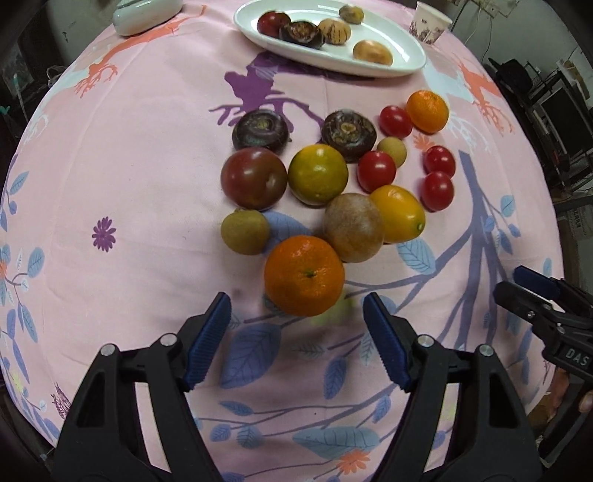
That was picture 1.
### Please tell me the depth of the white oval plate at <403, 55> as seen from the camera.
21.9 centimeters.

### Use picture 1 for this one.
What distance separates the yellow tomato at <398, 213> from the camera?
12.7 centimeters.

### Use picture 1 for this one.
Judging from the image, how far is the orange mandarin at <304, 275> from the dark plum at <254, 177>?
6.0 centimeters.

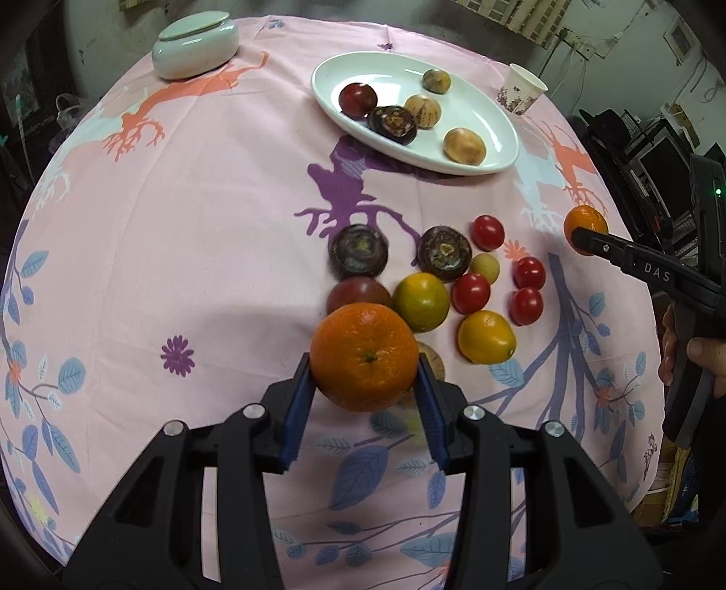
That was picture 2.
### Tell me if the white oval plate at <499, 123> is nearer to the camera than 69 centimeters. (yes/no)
Yes.

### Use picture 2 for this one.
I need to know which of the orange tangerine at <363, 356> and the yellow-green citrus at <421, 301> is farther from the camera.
The yellow-green citrus.

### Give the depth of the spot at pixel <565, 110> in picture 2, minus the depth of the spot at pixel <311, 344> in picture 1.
75.9 centimeters.

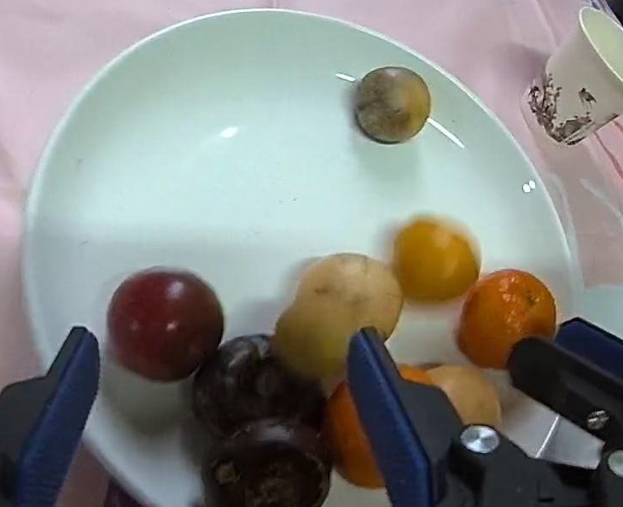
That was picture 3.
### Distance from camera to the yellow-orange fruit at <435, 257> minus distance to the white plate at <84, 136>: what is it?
3.6 centimeters.

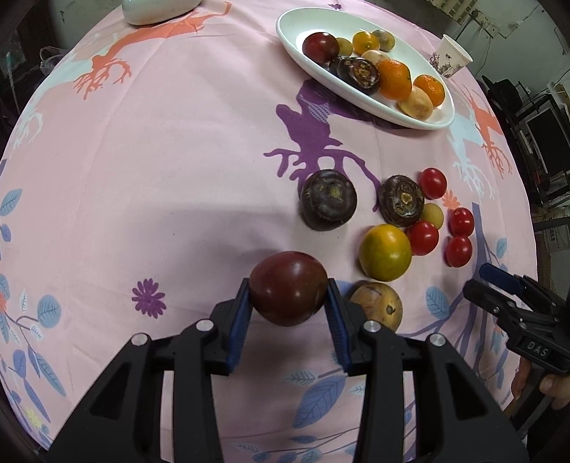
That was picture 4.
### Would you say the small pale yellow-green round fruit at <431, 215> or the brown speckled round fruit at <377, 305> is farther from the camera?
The small pale yellow-green round fruit.

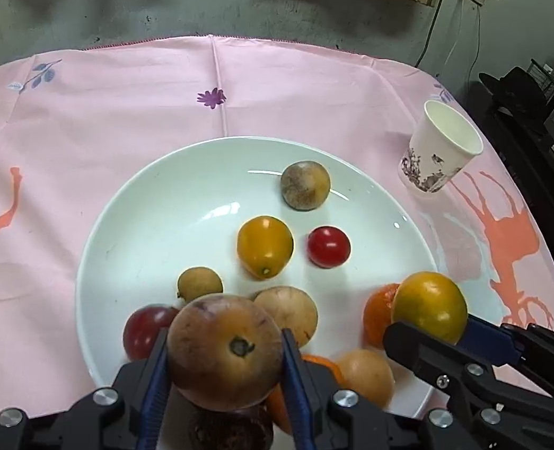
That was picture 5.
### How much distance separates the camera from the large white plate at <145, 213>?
22.0 centimeters.

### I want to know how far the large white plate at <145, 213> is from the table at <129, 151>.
8.1 centimeters.

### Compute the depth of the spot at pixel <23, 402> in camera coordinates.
13.6 centimeters.

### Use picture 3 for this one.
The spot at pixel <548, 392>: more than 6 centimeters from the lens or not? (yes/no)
Yes.

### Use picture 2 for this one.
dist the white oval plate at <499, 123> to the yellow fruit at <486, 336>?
30.1 centimeters.

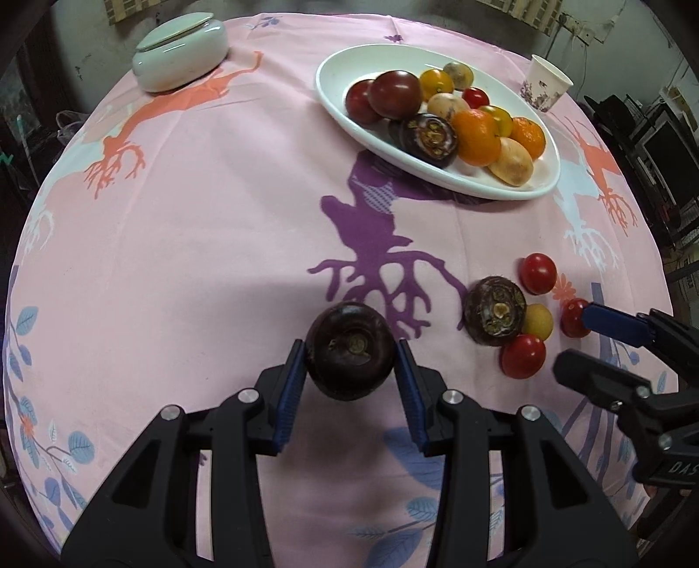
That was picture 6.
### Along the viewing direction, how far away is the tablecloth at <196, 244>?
15.6 centimeters.

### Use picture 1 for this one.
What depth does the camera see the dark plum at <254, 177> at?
12.3 centimeters.

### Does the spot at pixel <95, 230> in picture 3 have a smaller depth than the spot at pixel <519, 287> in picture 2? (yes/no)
Yes.

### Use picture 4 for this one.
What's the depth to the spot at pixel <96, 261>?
12.0 centimeters.

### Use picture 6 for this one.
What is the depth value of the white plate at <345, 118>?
16.3 centimeters.

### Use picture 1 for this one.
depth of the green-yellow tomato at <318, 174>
12.8 centimeters.

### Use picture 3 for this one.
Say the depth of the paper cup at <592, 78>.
27.7 centimeters.

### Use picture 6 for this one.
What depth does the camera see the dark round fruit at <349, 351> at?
10.9 centimeters.

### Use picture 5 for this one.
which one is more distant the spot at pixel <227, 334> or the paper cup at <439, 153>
The paper cup at <439, 153>.

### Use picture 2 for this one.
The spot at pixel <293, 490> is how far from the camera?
13.7 centimeters.

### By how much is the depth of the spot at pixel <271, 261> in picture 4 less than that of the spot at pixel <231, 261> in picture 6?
4.4 centimeters.

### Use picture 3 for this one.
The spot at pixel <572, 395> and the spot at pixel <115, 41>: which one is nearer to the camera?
The spot at pixel <572, 395>.

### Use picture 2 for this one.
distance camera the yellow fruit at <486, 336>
17.1 centimeters.

